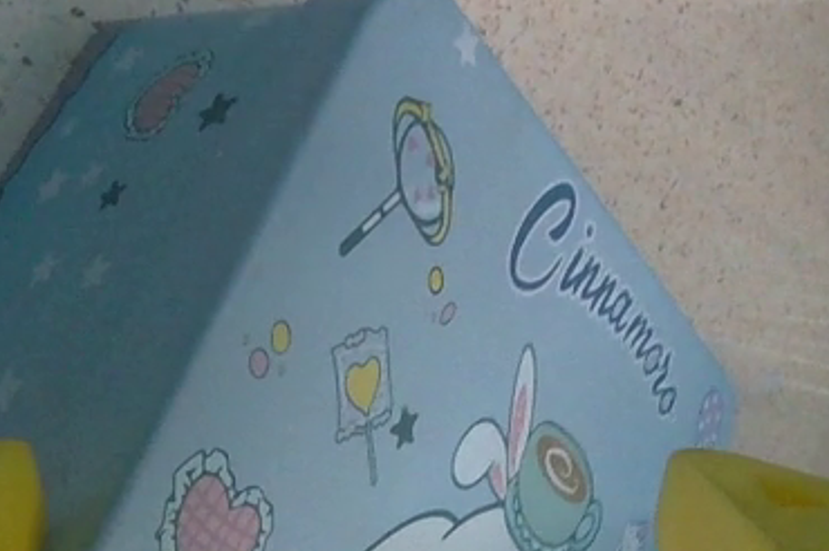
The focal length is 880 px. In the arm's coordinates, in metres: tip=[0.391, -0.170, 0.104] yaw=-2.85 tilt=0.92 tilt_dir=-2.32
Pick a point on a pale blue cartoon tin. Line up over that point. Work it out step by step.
Pale blue cartoon tin: pixel (359, 375)
Going straight down, the gripper lands at: (249, 453)
Offset right in the image ≈ 0.019 m
Offset up in the image ≈ 0.006 m
Image right, in the arm's axes = (cos(yaw), sin(yaw)) = (cos(-2.85), sin(-2.85)) = (-0.958, -0.287)
Image up, in the arm's axes = (-sin(yaw), cos(yaw)) = (0.287, -0.958)
Move = offset right × image right + offset up × image up = 0.019 × (-0.958, -0.287) + 0.006 × (0.287, -0.958) = (-0.016, -0.011) m
New position = tip + move = (0.391, -0.170) + (-0.016, -0.011) = (0.375, -0.181) m
Length of the move = √((-0.016)² + (-0.011)²) = 0.019 m
Lined up before the move (within 0.02 m)? 0.019 < 0.02, so yes
